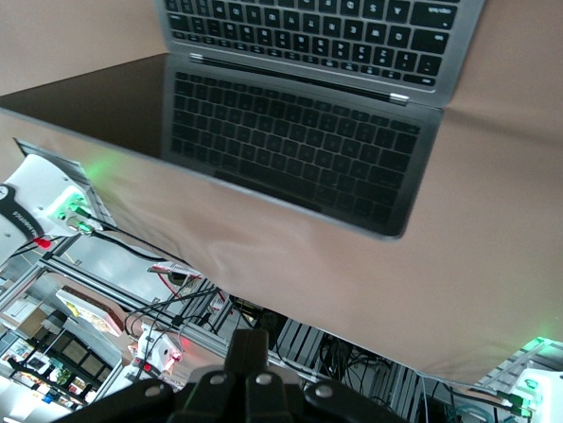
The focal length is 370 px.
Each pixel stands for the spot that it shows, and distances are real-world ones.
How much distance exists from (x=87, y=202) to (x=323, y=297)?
0.561m

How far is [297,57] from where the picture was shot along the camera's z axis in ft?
1.137

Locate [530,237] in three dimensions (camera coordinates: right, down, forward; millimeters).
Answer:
(260, 28, 383)

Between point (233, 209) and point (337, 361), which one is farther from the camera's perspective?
point (337, 361)

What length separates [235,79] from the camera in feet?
1.195

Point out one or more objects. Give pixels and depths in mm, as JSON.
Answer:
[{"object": "dark screen", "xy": [283, 132], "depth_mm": 263}]

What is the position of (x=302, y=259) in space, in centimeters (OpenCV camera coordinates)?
(3.4, 7.9, 60.2)

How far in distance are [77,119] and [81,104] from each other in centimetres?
3.1

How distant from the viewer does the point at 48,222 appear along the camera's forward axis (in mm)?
752

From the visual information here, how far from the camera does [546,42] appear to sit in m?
0.264

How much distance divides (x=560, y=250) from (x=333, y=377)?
43.96 inches

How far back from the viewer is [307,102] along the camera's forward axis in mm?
326

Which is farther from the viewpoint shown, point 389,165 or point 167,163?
point 389,165

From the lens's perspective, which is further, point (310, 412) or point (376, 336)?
point (376, 336)

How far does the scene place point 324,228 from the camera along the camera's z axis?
0.522m

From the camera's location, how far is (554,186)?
1.095 ft

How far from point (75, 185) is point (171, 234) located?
24.2 cm

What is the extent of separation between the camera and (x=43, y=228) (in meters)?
0.747
